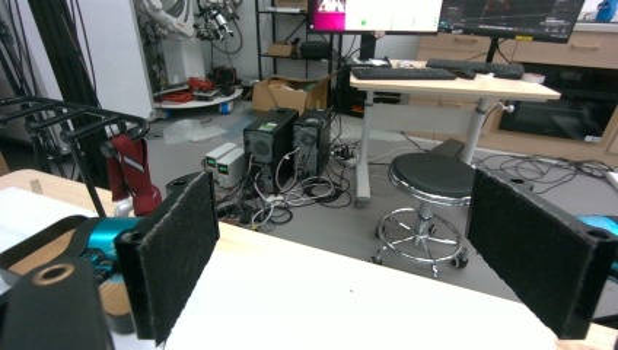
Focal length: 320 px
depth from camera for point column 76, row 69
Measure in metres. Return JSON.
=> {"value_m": 1.13}
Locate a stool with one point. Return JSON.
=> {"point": [429, 178]}
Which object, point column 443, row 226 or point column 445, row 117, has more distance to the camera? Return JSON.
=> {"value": "point column 445, row 117"}
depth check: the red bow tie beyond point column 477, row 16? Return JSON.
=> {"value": null}
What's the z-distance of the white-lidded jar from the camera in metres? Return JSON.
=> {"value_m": null}
